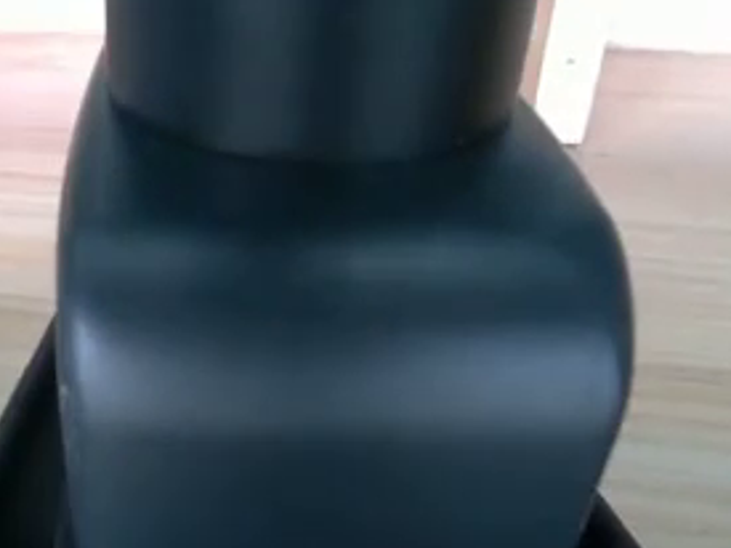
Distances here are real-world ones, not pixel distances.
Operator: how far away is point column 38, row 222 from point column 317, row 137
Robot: 228 millimeters.
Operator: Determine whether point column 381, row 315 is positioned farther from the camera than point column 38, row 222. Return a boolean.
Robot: False
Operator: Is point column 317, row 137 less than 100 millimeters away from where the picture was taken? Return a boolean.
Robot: True
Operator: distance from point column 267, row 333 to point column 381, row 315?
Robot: 7 millimeters.
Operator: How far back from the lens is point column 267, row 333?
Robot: 55 millimeters.
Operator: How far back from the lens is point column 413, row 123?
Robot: 62 millimeters.
